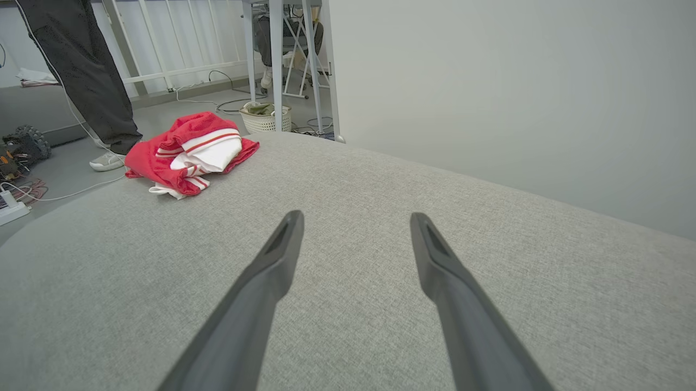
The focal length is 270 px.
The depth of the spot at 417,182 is 34.3 cm.
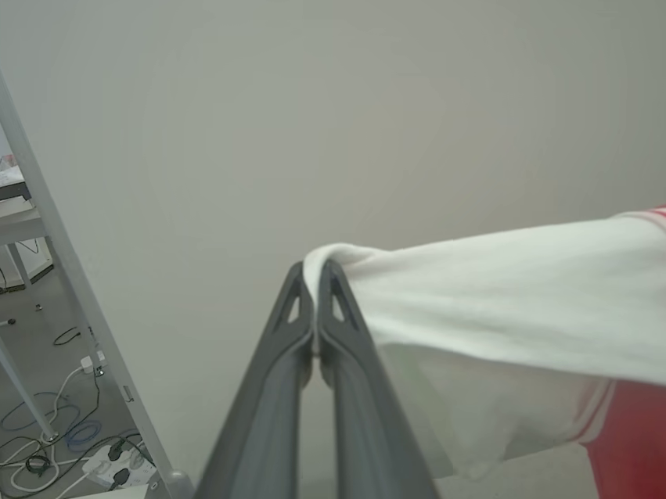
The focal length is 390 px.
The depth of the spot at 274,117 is 46.6 cm.
